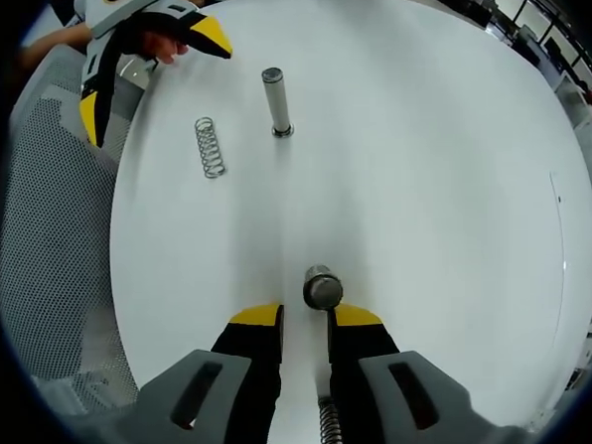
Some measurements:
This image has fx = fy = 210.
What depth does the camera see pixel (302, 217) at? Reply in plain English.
The camera sees pixel (302, 217) at a depth of 134 millimeters.
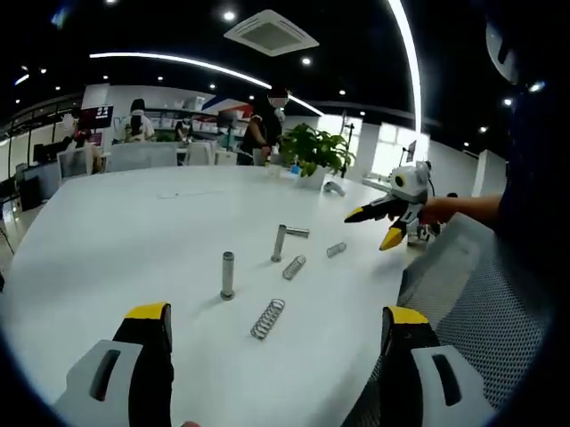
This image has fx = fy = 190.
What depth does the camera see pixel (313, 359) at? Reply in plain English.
The camera sees pixel (313, 359) at a depth of 140 millimeters.
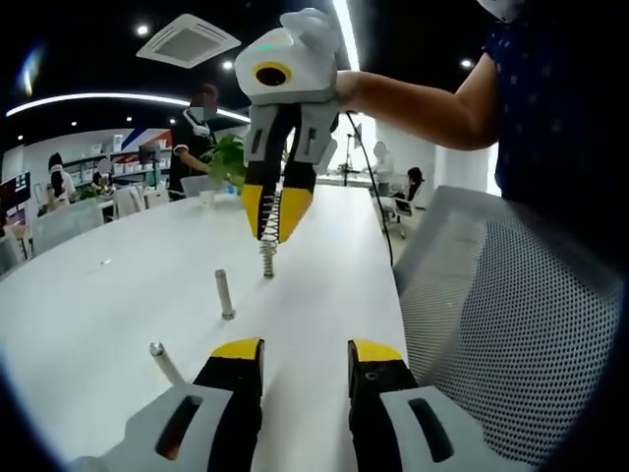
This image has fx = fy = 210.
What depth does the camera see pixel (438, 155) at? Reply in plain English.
The camera sees pixel (438, 155) at a depth of 3697 millimeters.
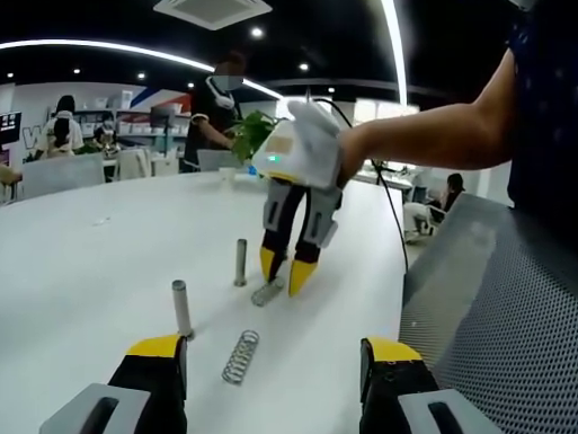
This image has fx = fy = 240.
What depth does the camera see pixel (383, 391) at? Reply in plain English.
The camera sees pixel (383, 391) at a depth of 61 millimeters.
